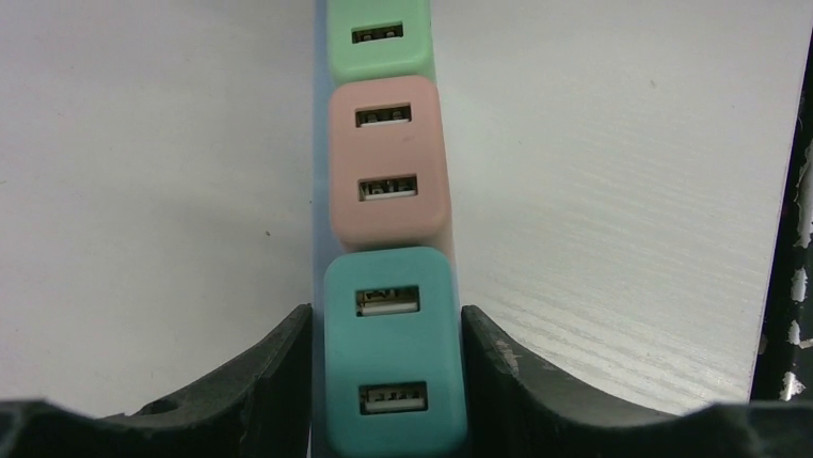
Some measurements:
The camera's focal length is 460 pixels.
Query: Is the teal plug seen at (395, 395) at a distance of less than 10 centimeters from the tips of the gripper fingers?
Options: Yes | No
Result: Yes
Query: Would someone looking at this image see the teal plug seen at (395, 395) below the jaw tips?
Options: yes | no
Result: yes
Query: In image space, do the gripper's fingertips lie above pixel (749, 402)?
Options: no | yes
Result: yes
